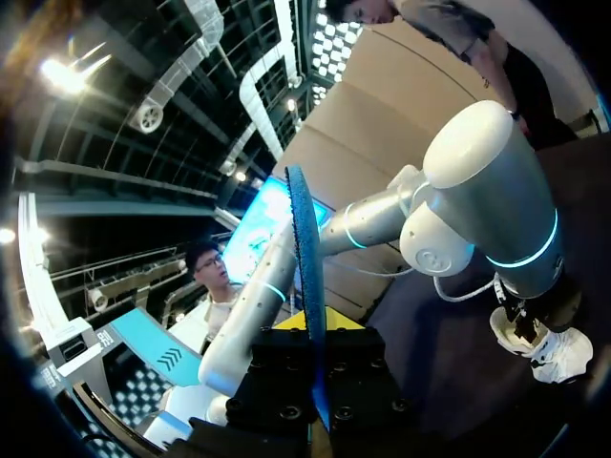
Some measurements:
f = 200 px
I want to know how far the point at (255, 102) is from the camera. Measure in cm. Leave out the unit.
447
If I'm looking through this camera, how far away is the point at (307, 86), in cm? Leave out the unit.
529
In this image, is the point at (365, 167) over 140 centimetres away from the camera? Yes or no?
yes
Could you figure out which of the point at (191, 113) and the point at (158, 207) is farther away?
point at (158, 207)
